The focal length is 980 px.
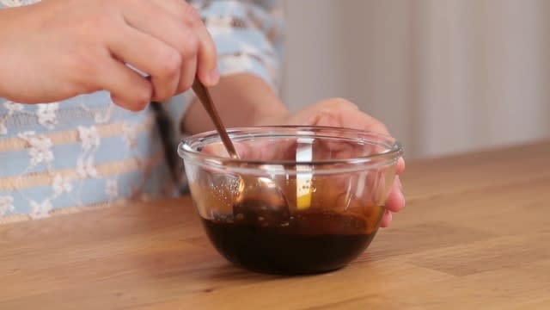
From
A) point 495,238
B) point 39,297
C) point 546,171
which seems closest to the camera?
point 39,297

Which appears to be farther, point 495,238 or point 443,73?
point 443,73

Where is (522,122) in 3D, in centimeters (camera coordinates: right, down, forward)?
(60, -8, 240)

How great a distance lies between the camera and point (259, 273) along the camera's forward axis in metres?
0.76

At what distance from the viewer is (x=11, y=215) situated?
4.03ft

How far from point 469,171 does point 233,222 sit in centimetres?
56

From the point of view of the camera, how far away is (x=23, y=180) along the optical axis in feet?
4.07

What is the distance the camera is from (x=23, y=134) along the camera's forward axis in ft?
4.02

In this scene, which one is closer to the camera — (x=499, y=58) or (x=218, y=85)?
(x=218, y=85)

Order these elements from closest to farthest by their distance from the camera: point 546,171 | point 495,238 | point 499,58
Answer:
point 495,238 < point 546,171 < point 499,58

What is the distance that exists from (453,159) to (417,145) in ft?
4.31

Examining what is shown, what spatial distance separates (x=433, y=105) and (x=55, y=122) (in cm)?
147

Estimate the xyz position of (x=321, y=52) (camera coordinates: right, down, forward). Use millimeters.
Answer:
(131, -288, 2746)

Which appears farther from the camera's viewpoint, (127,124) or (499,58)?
(499,58)

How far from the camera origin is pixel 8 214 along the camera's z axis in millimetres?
1229

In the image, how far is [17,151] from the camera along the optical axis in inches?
48.2

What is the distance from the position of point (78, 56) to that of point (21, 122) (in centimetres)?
46

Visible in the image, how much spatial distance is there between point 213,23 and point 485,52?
1159mm

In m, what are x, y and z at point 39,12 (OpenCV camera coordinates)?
(-0.20, -0.12, 0.84)

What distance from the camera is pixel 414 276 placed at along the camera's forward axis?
2.48ft

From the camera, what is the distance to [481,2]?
238 cm

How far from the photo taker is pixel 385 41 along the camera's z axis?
8.74 feet

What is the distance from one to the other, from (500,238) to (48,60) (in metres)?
0.42
